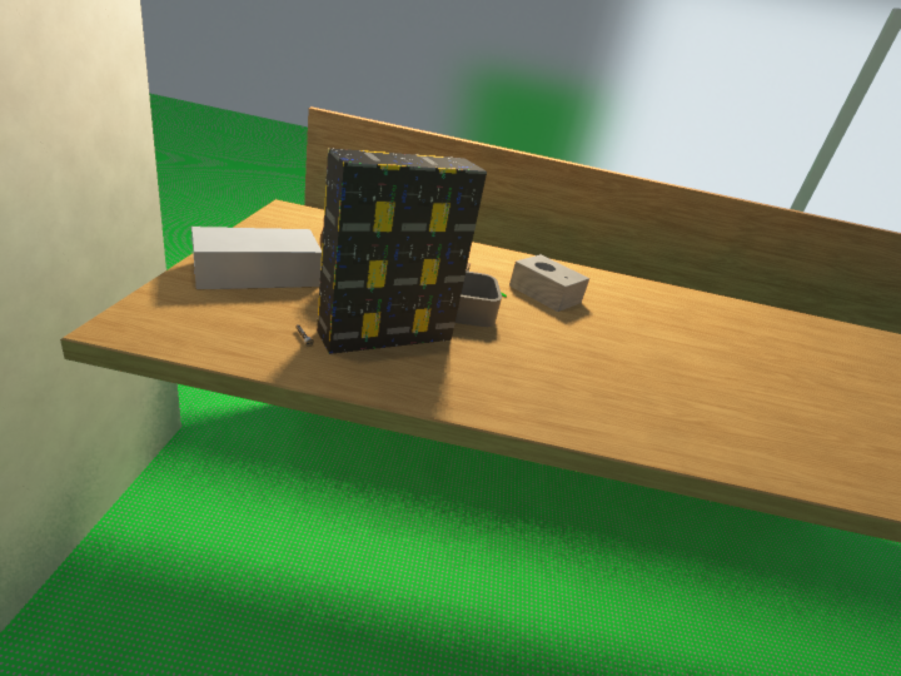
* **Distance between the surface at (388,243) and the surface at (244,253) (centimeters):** 24.3 cm
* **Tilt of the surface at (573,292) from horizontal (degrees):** 90°
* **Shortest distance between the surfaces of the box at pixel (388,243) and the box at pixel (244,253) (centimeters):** 12.4 cm
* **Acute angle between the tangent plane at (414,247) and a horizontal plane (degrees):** 90°
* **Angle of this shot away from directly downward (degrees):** 60°
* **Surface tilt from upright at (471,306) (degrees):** 0°
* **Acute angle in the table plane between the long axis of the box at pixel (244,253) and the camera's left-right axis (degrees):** 24°
